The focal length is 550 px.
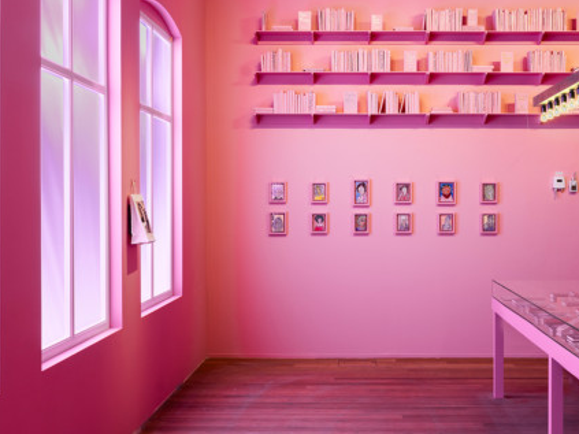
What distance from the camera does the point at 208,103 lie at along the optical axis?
638 cm

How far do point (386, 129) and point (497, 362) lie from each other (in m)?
2.78

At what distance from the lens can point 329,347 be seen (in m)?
6.36

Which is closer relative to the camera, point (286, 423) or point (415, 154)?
point (286, 423)

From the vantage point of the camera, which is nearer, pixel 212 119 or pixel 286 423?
pixel 286 423

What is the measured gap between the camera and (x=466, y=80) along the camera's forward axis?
20.6 ft

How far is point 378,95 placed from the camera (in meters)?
6.21

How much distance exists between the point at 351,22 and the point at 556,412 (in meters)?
4.47

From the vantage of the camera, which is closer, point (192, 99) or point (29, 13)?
point (29, 13)

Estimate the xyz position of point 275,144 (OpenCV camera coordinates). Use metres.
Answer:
(-0.16, -0.85, 6.35)

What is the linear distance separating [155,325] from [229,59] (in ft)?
10.7

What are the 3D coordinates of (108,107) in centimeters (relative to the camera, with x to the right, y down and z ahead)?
(-129, -79, 392)

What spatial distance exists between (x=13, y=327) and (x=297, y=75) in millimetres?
4468

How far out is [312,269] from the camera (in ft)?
20.9

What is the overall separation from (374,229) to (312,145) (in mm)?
1202

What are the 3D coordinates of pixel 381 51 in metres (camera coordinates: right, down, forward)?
(1.04, -1.89, 6.19)

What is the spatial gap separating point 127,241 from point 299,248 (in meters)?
2.67

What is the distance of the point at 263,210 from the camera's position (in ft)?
20.9

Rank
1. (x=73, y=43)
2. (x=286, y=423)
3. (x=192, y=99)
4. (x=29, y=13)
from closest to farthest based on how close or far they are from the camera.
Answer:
(x=29, y=13)
(x=73, y=43)
(x=286, y=423)
(x=192, y=99)

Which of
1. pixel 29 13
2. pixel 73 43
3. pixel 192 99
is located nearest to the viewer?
pixel 29 13

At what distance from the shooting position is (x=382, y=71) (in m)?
6.19

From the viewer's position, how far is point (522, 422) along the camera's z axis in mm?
4419

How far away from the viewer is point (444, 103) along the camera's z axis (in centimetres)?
630
